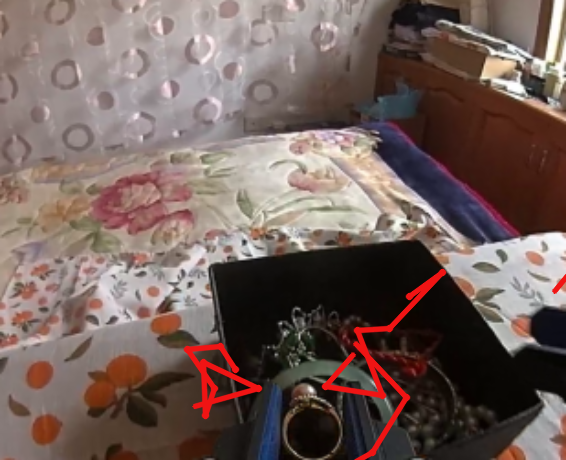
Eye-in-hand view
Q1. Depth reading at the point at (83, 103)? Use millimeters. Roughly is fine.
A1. ~1629 millimetres

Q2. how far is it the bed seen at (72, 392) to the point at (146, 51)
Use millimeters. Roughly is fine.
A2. ~1789 millimetres

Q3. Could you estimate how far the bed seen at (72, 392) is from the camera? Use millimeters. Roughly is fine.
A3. ~195 millimetres

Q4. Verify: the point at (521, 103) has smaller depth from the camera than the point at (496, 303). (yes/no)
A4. No

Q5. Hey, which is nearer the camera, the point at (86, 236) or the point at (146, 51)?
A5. The point at (86, 236)

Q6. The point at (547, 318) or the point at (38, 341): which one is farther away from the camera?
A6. The point at (38, 341)

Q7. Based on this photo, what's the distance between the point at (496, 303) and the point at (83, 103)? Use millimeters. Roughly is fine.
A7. ~1886 millimetres

